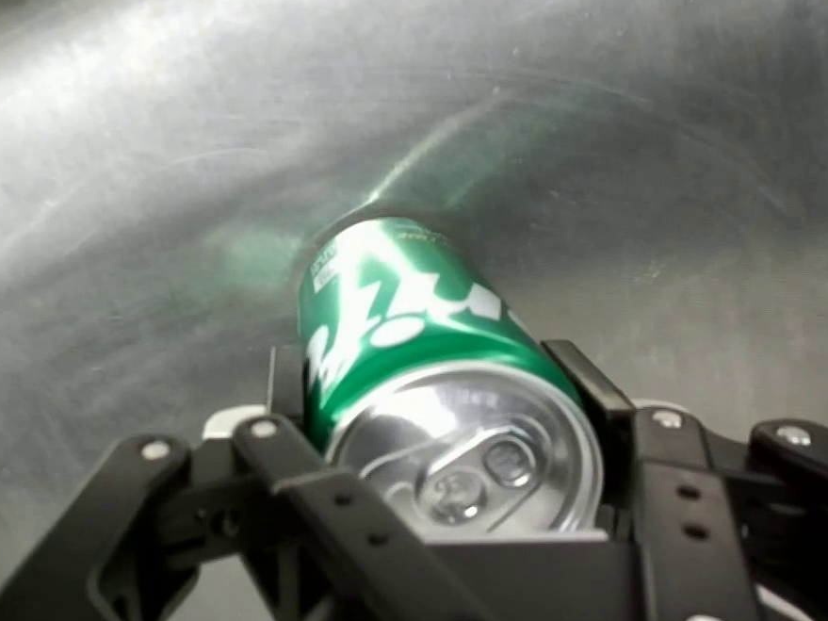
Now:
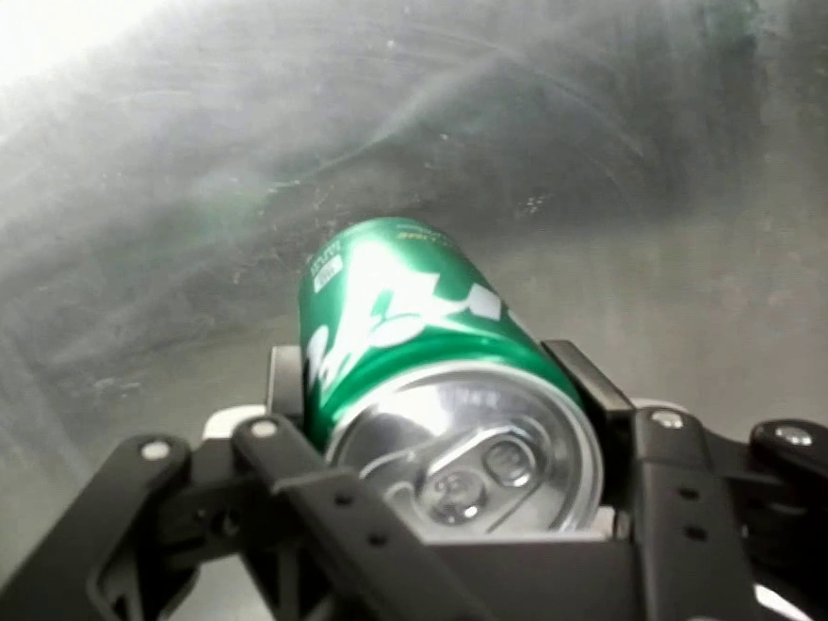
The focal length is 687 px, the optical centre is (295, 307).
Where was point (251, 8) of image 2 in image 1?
[336, 53]
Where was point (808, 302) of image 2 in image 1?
out of view
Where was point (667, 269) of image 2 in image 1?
[805, 334]
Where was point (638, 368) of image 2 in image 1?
hidden
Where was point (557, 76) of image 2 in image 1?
[684, 122]
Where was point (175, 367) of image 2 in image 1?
hidden
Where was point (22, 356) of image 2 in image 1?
[72, 441]
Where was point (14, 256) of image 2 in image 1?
[65, 332]
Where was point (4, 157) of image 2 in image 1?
[56, 224]
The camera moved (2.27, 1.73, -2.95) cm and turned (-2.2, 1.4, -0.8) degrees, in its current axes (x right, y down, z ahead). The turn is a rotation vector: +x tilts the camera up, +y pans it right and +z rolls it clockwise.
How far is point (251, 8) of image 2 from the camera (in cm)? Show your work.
In image 1: (336, 53)
Lens distortion: small
With the camera's turn undone = (336, 53) rotated by (2.2, -1.4, 0.8) degrees = (323, 23)
Parallax in x = 323 - 251 = 72 px
Pixels from centre = 323 - 295 = 28 px
Depth = (focal length * move right - pixels from centre * move ahead) / parallax = (687 * 2.27 - 28 * (-2.95)) / 72 = (1559.49 - (-82.6)) / 72 = 1642.09 / 72 = 22.8 cm
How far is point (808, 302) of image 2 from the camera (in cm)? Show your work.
In image 1: out of view, so can't triangulate
Depth by eye ~ 27.4 cm
